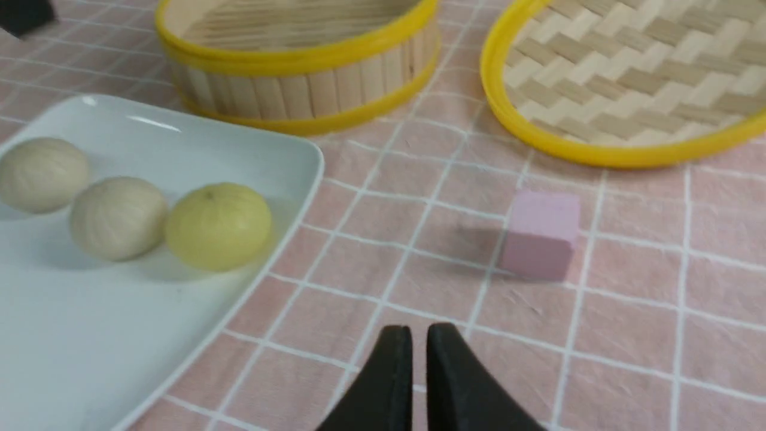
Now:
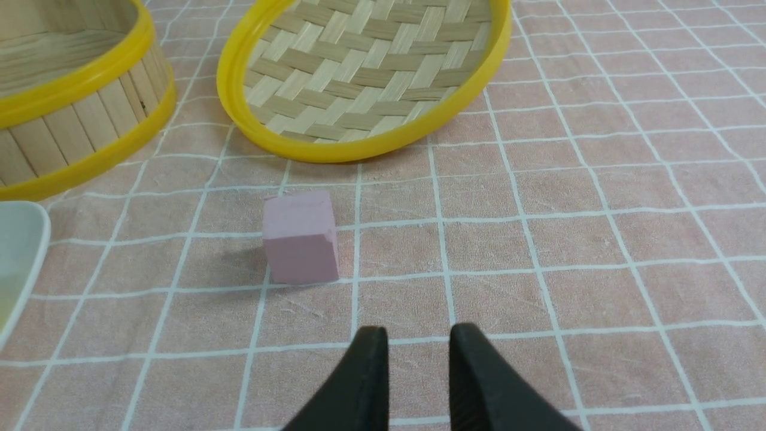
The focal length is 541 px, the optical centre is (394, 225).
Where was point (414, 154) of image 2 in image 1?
[668, 171]
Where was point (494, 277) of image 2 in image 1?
[737, 331]
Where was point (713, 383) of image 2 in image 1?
out of view
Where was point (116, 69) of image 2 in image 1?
[402, 35]
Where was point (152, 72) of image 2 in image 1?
[425, 39]
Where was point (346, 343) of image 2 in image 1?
[560, 349]
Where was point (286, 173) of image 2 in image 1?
[527, 162]
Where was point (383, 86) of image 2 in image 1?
[651, 93]
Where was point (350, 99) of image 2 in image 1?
[611, 99]
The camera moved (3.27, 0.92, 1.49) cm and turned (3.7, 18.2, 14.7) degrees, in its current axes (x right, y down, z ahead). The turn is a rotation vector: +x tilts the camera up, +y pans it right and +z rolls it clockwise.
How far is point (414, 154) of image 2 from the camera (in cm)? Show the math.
Match in image 1: (668, 171)
Lens distortion: small
With the camera's turn undone = (668, 171) rotated by (-3.7, -18.2, -14.7) degrees = (461, 169)
Parallax in x = 461 − 414 = 47 px
Pixels from centre = 461 − 394 = 67 px
Depth = (focal length × move right − pixels from centre × move ahead) / parallax = (541 × 3.27 − 67 × 1.49) / 47 = (1769.07 − 99.83) / 47 = 1669.24 / 47 = 35.5 cm
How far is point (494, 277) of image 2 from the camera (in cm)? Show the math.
Match in image 1: (737, 331)
Lens distortion: small
With the camera's turn undone = (737, 331) rotated by (-3.7, -18.2, -14.7) degrees = (551, 291)
Parallax in x = 551 − 494 = 57 px
Pixels from centre = 551 − 394 = 157 px
Depth = (focal length × move right − pixels from centre × move ahead) / parallax = (541 × 3.27 − 157 × 1.49) / 57 = (1769.07 − 233.93) / 57 = 1535.14 / 57 = 26.9 cm
